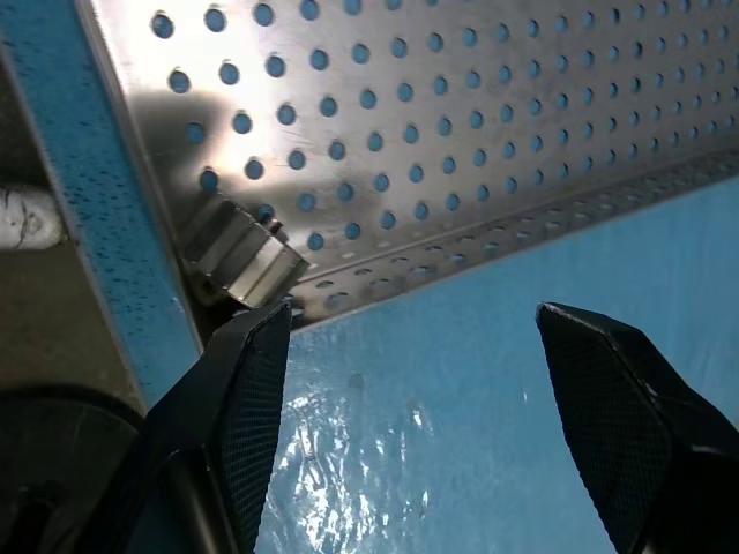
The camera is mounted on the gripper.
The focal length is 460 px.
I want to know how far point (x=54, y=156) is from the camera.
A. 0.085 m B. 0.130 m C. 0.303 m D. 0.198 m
B. 0.130 m

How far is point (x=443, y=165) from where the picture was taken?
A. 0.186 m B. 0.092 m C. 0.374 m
A. 0.186 m

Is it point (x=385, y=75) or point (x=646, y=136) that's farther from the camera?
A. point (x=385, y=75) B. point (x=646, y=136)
B. point (x=646, y=136)

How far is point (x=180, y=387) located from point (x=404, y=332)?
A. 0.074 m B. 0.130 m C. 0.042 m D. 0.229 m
B. 0.130 m

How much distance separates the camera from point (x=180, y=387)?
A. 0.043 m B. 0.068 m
B. 0.068 m

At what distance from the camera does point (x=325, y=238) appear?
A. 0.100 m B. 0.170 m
B. 0.170 m

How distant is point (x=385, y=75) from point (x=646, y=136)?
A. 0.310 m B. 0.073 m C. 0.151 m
C. 0.151 m

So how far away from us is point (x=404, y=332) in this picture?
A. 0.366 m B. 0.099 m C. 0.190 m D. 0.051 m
C. 0.190 m

